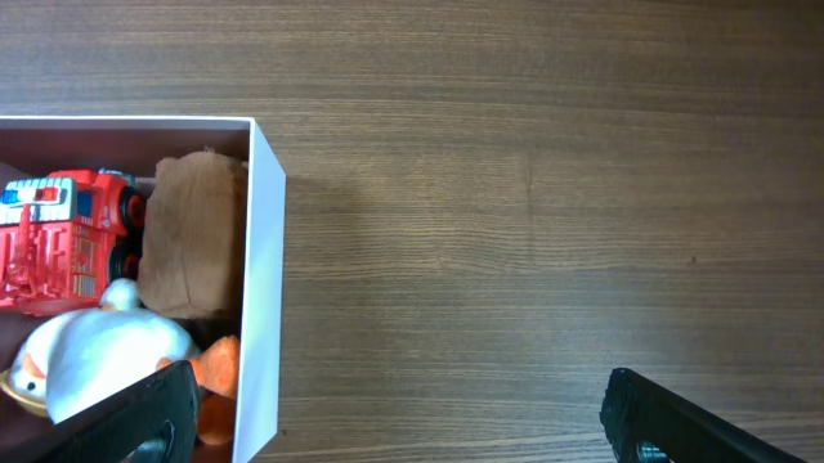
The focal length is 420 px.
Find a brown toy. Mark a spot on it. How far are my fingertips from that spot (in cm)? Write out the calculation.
Where the fingertips would meet: at (407, 383), depth ≈ 9.5 cm
Brown toy: at (189, 278), depth ≈ 23.7 cm
Ahead = object depth - fingertip depth = 23.7 - 9.5 = 14.2 cm
Right of the fingertips ≈ -12.4 cm
Down from the fingertips ≈ -0.7 cm
Total distance = sqrt(ahead^2 + right^2 + down^2) = sqrt(14.2^2 + (-12.4)^2 + (-0.7)^2) = 18.9 cm
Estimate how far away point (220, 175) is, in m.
0.249
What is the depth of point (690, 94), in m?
0.377
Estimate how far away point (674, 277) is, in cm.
33.3
